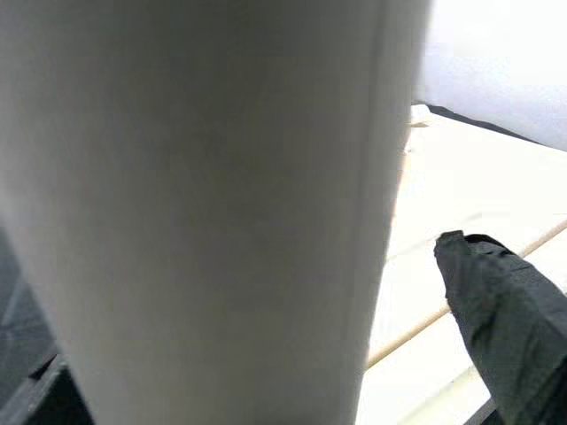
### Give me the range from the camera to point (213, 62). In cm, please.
4.3 cm.

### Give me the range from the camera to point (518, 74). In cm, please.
58.5 cm.

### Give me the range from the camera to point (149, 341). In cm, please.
5.7 cm.

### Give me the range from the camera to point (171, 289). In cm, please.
5.2 cm.

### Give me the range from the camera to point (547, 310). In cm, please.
6.3 cm.

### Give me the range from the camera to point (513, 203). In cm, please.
35.7 cm.

